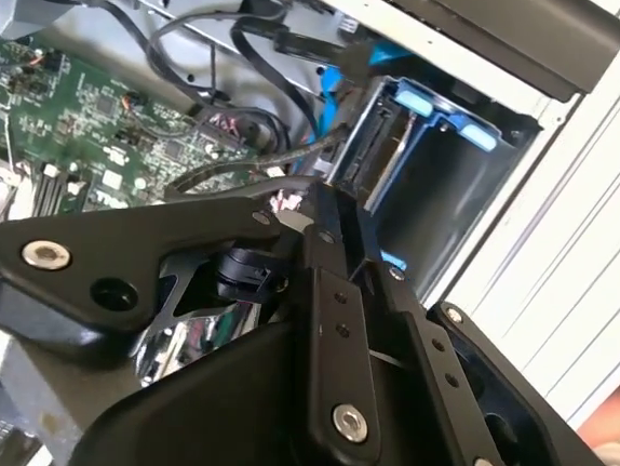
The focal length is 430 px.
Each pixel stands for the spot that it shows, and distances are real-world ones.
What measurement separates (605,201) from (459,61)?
251mm

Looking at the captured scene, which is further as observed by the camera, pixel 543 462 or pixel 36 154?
pixel 36 154

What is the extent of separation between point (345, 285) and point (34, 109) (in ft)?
1.14

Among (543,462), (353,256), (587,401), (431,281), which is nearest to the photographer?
(543,462)

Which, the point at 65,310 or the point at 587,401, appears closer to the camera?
the point at 65,310

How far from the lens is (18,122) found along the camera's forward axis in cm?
34.3

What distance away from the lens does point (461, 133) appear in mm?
186

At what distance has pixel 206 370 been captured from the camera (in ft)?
0.23

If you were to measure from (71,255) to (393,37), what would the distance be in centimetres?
14.3

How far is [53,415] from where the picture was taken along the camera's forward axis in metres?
0.06

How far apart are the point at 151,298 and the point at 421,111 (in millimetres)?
148

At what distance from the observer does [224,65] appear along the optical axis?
12.98 inches

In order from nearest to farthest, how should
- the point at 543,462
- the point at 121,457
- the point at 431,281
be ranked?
1. the point at 121,457
2. the point at 543,462
3. the point at 431,281

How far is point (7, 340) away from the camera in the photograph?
67 millimetres

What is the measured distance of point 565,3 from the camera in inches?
6.29

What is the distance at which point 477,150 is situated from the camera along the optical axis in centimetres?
23.4

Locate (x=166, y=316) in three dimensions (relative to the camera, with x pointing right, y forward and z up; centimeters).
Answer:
(-3.1, 9.3, -1.8)

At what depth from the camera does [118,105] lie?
1.096 ft

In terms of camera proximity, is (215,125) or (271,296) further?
(215,125)

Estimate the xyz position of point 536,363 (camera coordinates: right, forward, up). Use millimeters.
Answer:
(213, 395, -123)

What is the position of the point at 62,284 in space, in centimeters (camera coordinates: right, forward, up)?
(-3.9, 6.7, -0.8)

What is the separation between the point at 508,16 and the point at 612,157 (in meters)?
0.23

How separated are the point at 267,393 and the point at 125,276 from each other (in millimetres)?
32
